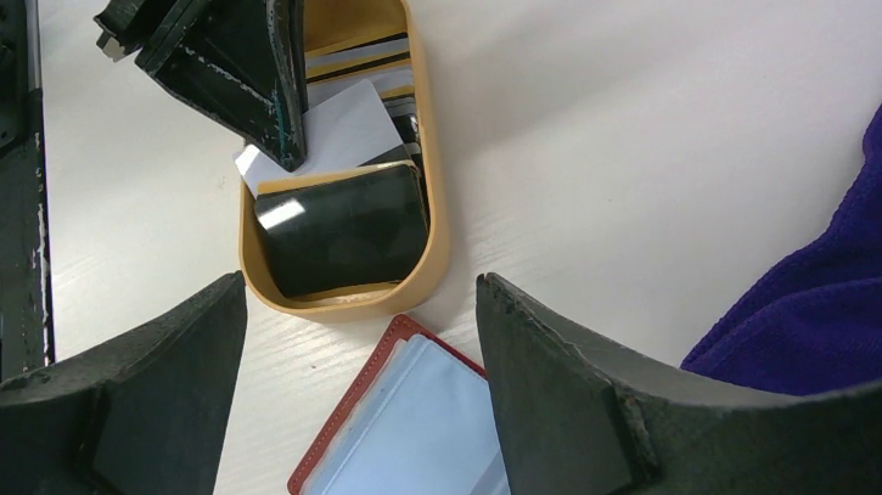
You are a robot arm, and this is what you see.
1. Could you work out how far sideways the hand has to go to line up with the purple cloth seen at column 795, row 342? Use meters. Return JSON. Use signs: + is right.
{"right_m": 0.161}
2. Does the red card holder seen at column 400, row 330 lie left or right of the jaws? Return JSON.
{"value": "right"}
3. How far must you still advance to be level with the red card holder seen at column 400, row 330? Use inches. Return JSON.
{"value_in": 1.8}
